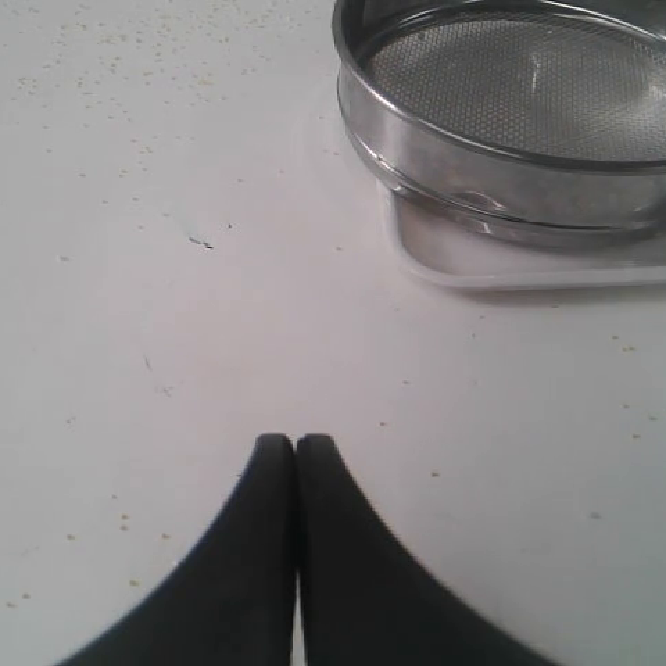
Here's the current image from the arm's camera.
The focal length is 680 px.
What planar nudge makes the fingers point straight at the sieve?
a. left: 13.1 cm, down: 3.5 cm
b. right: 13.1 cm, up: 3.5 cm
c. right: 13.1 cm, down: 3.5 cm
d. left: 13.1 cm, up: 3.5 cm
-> b.
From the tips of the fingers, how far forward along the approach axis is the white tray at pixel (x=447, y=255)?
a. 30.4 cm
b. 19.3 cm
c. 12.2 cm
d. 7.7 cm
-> b.
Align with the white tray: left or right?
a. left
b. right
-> b.
